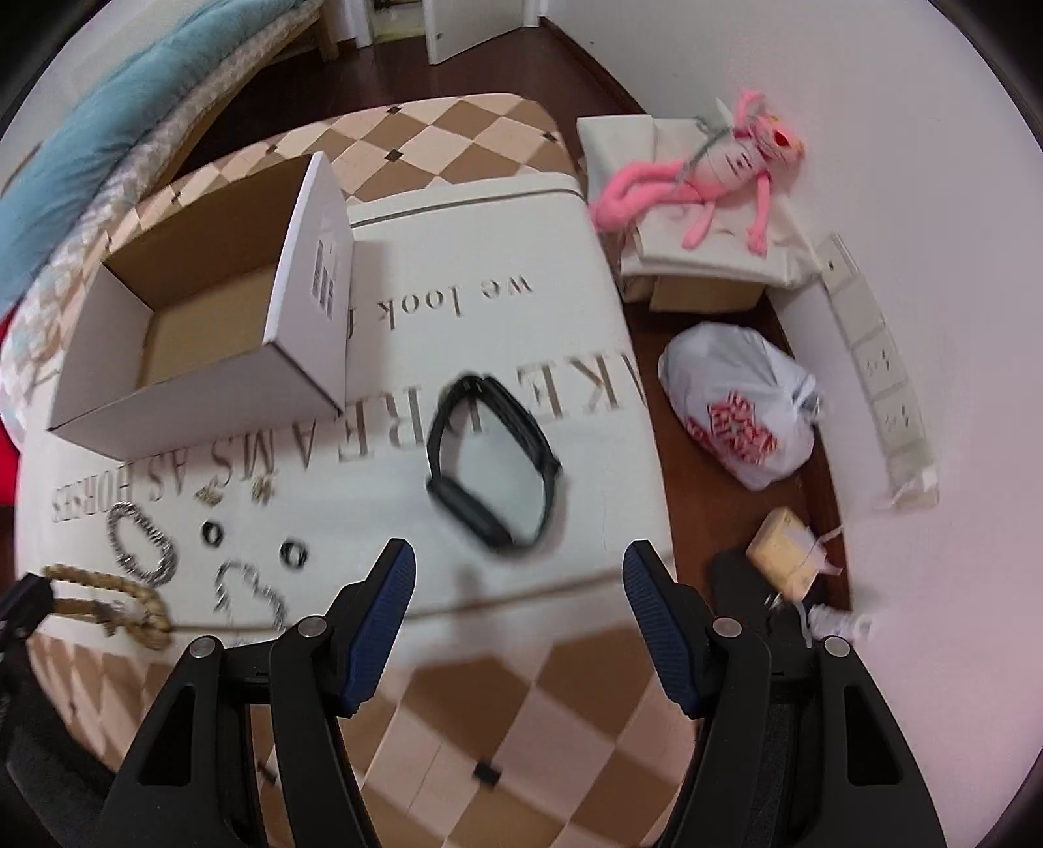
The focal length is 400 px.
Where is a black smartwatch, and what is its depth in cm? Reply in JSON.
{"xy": [496, 470], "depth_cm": 17.6}
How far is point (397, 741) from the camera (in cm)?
14.1
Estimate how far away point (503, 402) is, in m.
0.170
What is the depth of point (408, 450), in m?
0.177
